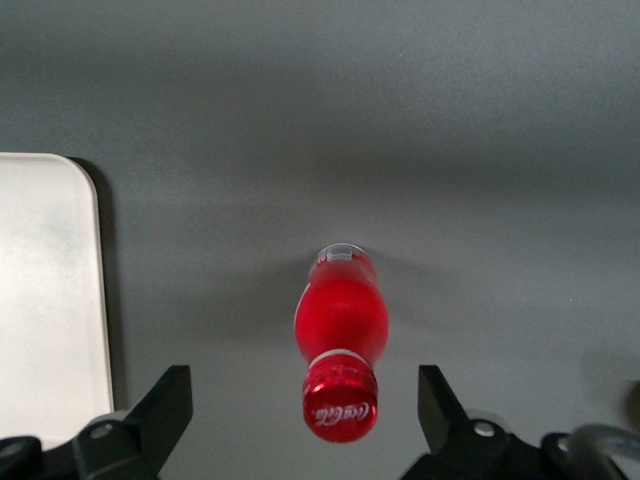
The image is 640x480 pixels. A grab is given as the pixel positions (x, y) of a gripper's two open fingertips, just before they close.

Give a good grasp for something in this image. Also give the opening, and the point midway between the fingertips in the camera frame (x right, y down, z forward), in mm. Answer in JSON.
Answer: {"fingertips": [[280, 347], [399, 344]], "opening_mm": 49, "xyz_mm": [6, 44, 159]}

